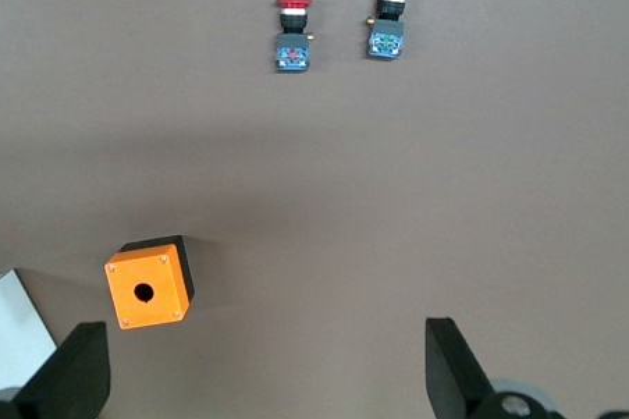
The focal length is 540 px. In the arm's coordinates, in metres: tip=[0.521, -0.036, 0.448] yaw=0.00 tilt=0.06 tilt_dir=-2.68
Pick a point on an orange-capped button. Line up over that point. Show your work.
Orange-capped button: pixel (387, 27)
Going straight down, the gripper lands at: (310, 128)
Offset right in the image ≈ 0.083 m
Offset up in the image ≈ 0.111 m
Image right, in the arm's axes = (cos(yaw), sin(yaw)) = (cos(0.00), sin(0.00)) = (1.000, 0.000)
Image up, in the arm's axes = (-sin(yaw), cos(yaw)) = (0.000, 1.000)
Move = offset right × image right + offset up × image up = 0.083 × (1.000, 0.000) + 0.111 × (0.000, 1.000) = (0.083, 0.111) m
New position = tip + move = (0.521, -0.036) + (0.083, 0.111) = (0.604, 0.075) m
Length of the move = √(0.083² + 0.111²) = 0.139 m
Already lined up (within 0.02 m)? 0.139 ≥ 0.02, so no
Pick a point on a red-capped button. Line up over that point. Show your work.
Red-capped button: pixel (294, 36)
Going straight down, the gripper lands at: (310, 128)
Offset right in the image ≈ -0.014 m
Offset up in the image ≈ 0.102 m
Image right, in the arm's axes = (cos(yaw), sin(yaw)) = (cos(0.00), sin(0.00)) = (1.000, 0.000)
Image up, in the arm's axes = (-sin(yaw), cos(yaw)) = (0.000, 1.000)
Move = offset right × image right + offset up × image up = -0.014 × (1.000, 0.000) + 0.102 × (0.000, 1.000) = (-0.014, 0.102) m
New position = tip + move = (0.521, -0.036) + (-0.014, 0.102) = (0.507, 0.066) m
Length of the move = √((-0.014)² + 0.102²) = 0.103 m
Already lined up (within 0.02 m)? 0.103 ≥ 0.02, so no
